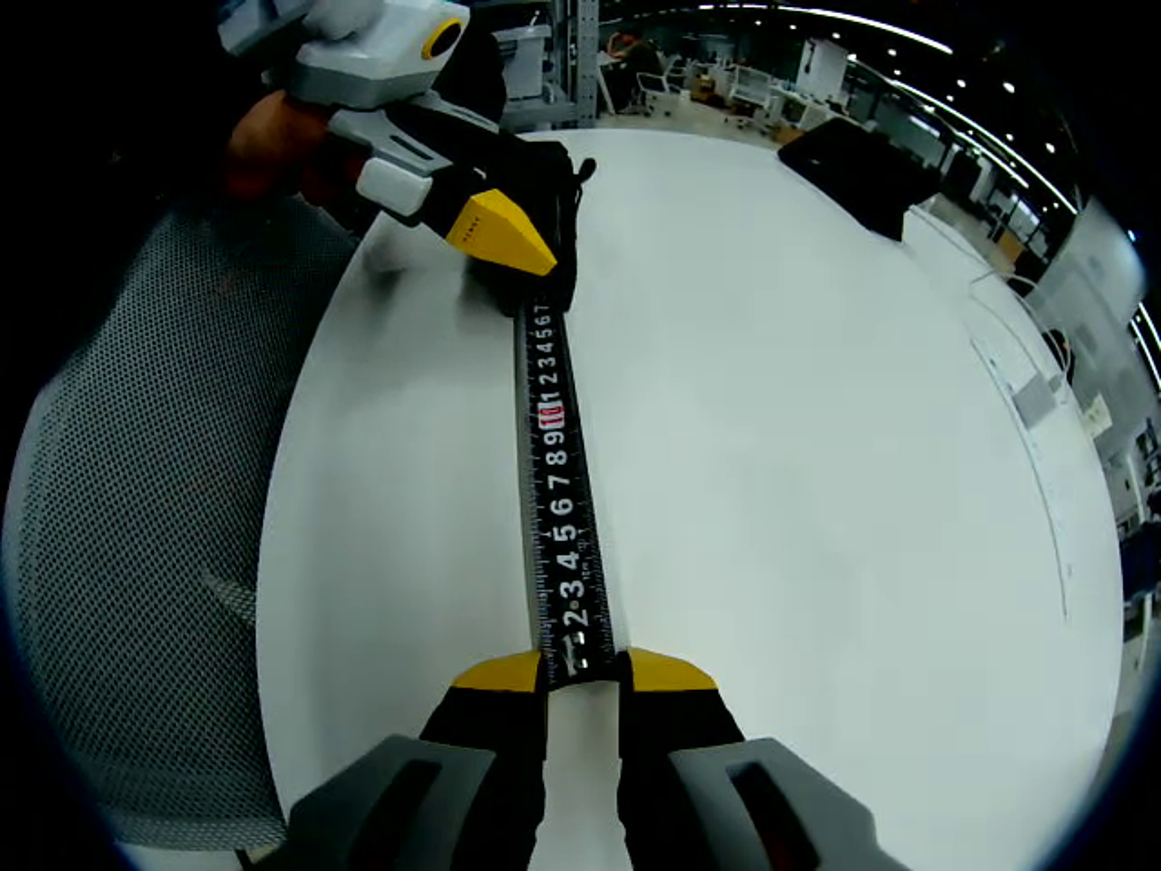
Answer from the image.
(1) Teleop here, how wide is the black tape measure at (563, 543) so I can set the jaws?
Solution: 2.2 cm
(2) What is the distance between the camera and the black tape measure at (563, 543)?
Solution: 12.1 cm
